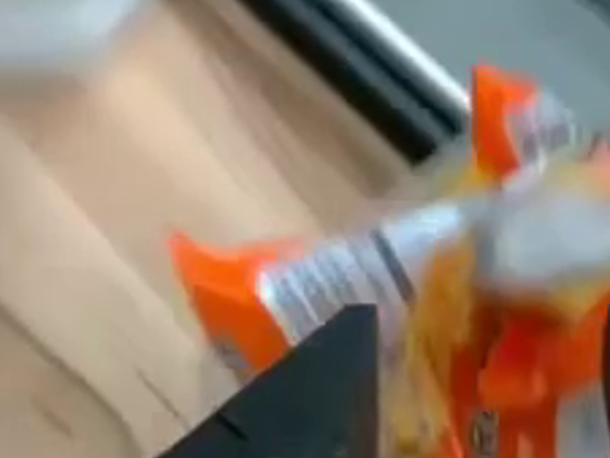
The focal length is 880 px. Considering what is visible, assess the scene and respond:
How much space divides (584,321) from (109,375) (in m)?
0.16

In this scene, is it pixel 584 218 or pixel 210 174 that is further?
pixel 210 174

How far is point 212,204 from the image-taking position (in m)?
0.29

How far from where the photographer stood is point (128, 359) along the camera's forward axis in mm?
264

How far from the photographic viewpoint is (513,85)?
0.723 ft

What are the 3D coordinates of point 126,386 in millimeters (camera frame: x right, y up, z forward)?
(-49, -44, 260)

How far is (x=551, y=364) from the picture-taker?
137 mm

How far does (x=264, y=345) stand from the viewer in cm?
18.8

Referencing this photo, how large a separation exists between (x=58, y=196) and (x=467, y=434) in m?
0.18

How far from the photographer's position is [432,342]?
0.514 ft

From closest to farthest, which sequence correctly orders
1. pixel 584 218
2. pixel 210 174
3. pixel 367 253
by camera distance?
pixel 584 218 → pixel 367 253 → pixel 210 174

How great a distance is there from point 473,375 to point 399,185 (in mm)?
159

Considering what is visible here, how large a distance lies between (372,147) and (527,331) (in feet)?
0.59

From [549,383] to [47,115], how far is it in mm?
216

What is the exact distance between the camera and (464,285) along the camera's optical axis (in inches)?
5.79

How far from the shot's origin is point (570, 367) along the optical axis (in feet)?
0.45

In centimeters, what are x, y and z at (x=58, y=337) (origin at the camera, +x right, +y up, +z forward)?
(-6.9, -3.1, 26.6)

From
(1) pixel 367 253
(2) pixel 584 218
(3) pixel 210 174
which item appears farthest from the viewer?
(3) pixel 210 174

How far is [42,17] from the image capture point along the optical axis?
0.957ft

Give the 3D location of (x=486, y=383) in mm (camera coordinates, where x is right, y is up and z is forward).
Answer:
(30, -26, 145)

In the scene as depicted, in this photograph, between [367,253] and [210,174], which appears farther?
[210,174]

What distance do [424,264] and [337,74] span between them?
15.8 centimetres
